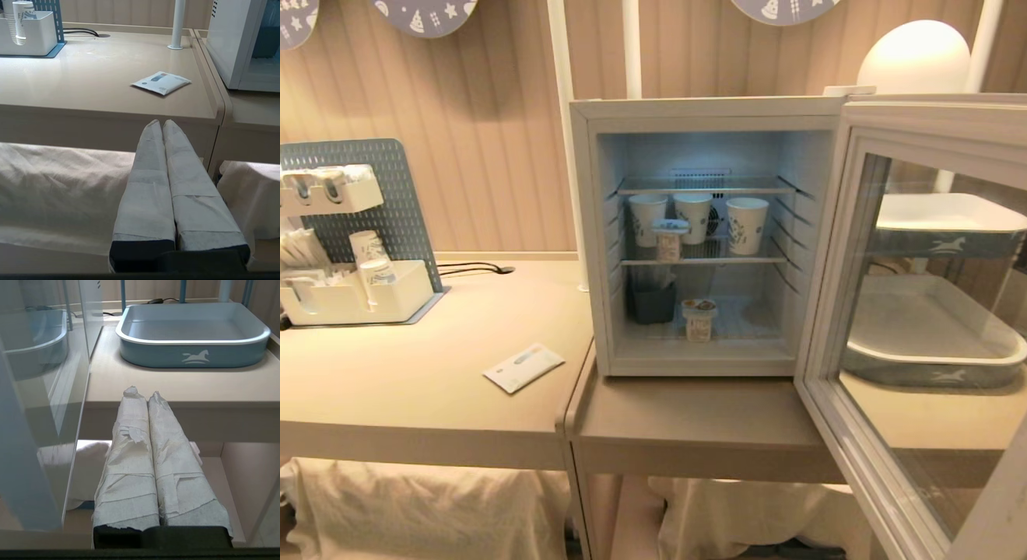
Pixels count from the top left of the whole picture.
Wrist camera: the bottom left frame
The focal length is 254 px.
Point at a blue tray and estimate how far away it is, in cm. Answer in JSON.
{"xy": [193, 334], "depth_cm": 72.6}
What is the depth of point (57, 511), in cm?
22.9
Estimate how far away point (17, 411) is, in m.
0.164
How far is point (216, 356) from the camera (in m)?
0.531
